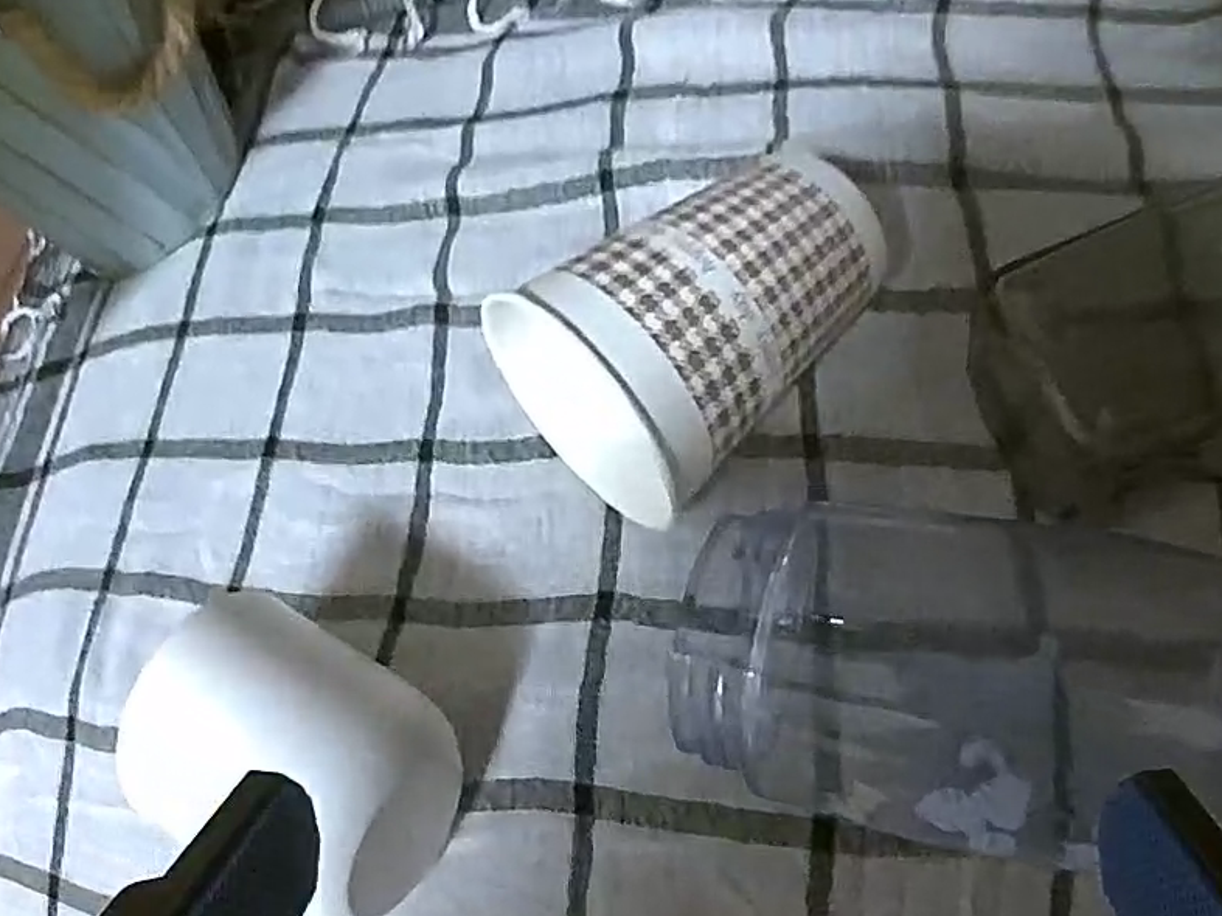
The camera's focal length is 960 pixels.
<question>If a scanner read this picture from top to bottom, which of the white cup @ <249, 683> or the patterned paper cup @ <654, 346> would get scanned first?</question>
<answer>the patterned paper cup</answer>
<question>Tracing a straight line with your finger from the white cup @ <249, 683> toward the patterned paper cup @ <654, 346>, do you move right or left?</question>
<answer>right</answer>
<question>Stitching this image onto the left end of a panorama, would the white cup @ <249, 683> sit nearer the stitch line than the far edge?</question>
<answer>no</answer>
